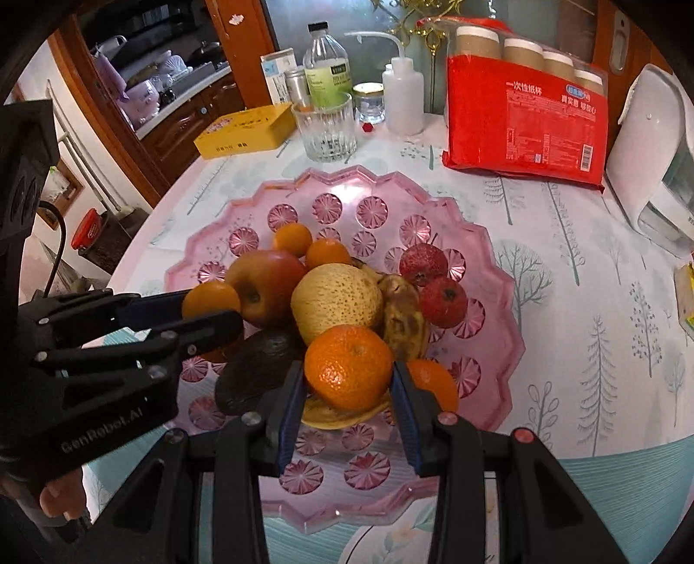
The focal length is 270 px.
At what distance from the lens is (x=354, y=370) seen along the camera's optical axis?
4.08 inches

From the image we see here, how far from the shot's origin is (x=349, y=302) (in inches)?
6.22

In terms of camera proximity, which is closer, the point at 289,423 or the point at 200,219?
the point at 289,423

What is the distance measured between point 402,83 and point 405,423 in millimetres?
405

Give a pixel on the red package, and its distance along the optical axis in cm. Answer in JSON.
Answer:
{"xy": [525, 129], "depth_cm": 22.2}

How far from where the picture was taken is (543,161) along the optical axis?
0.801ft

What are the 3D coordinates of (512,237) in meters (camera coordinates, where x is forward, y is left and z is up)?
(0.250, -0.183, 0.068)

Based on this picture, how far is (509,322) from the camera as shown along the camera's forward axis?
0.470 feet

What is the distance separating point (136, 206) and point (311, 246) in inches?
53.74

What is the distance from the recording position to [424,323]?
179 mm

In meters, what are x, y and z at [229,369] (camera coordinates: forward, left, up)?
(0.164, 0.081, -0.049)

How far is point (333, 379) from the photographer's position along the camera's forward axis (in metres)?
0.10

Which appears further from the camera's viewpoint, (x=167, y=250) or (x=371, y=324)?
(x=167, y=250)

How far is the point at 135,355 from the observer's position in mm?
73

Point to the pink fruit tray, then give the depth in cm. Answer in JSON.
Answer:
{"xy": [473, 249], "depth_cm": 17.6}

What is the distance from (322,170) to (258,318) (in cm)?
24.3

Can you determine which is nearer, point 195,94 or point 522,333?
point 522,333

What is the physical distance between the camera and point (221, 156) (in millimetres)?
407

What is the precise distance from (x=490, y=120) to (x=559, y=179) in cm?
17.2
